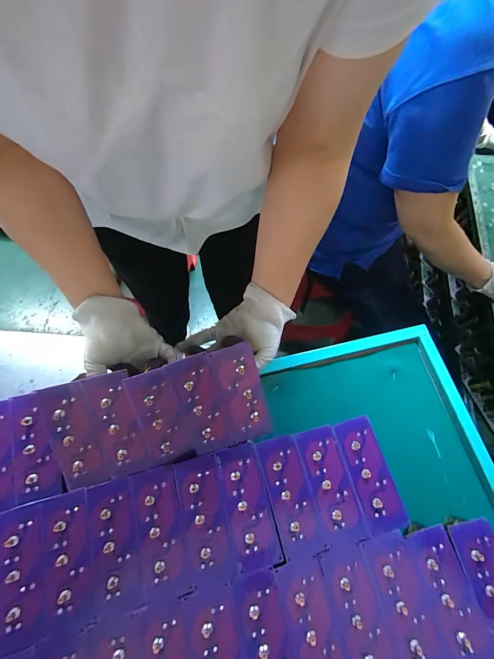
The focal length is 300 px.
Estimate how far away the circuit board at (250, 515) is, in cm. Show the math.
Edges: (231, 448), (263, 569)
Real size ≈ 15.7 cm
Size in pixels = sqrt((263 - 231)^2 + (569 - 448)^2) = 125 px
Depth = focal length * real size / size in pixels = 300 * 15.7 / 125 = 37.7 cm
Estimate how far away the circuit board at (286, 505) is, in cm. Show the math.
Edges: (276, 437), (309, 555)
Real size ≈ 15.6 cm
Size in pixels = sqrt((309 - 276)^2 + (555 - 437)^2) = 123 px
Depth = focal length * real size / size in pixels = 300 * 15.6 / 123 = 38.0 cm
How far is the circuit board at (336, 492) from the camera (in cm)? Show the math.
Edges: (315, 428), (349, 542)
Real size ≈ 15.4 cm
Size in pixels = sqrt((349 - 315)^2 + (542 - 428)^2) = 119 px
Depth = focal length * real size / size in pixels = 300 * 15.4 / 119 = 38.8 cm
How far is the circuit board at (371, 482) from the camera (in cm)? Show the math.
Edges: (350, 420), (392, 531)
Real size ≈ 15.6 cm
Size in pixels = sqrt((392 - 350)^2 + (531 - 420)^2) = 119 px
Depth = focal length * real size / size in pixels = 300 * 15.6 / 119 = 39.3 cm
